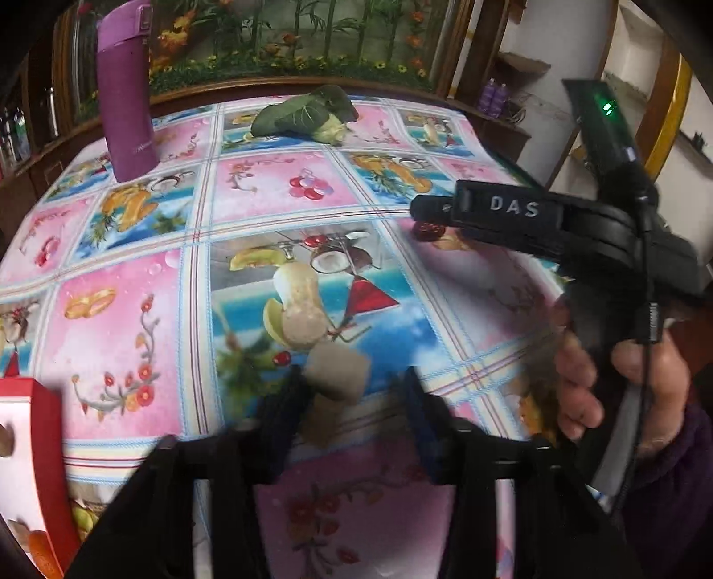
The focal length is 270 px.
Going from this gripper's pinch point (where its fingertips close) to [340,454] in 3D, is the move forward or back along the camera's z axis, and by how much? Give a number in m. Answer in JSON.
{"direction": "back", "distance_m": 0.022}

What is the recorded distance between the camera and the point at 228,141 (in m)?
0.291

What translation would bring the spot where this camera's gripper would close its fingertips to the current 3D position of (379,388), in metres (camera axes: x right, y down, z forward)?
(0.013, 0.009, 0.001)

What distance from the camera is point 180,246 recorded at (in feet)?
0.546

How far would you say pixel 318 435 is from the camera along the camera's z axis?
0.370 feet

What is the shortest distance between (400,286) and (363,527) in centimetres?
14.0

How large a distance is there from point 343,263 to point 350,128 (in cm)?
29.7

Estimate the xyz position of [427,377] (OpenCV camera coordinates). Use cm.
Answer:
(3.9, 4.1, 13.9)

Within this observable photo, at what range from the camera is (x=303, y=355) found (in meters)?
0.136

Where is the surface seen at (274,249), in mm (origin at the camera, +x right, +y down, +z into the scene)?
(-53, -35, 177)

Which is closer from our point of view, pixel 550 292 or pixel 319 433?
pixel 319 433

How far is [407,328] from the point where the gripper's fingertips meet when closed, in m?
0.044

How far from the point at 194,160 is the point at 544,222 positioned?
33.8 cm

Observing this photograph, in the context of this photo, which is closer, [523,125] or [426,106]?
[426,106]

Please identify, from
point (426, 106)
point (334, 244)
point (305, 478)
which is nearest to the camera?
point (305, 478)

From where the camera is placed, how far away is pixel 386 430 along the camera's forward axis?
0.119 meters

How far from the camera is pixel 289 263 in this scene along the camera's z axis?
172 mm

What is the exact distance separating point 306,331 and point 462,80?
167.0 cm

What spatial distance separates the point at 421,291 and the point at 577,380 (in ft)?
0.368

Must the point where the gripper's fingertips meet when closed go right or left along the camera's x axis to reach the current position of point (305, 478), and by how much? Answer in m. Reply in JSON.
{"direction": "left", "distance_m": 0.020}

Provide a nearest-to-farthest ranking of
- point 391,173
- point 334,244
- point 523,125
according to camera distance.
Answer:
point 334,244 → point 391,173 → point 523,125

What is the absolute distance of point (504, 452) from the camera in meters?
0.062

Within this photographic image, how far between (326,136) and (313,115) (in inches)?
1.31

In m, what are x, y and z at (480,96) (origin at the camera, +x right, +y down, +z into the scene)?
(0.656, -1.064, 1.020)

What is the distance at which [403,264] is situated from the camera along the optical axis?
189 millimetres

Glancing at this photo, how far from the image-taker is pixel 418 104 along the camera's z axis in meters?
0.424

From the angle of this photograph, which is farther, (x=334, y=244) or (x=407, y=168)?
(x=407, y=168)
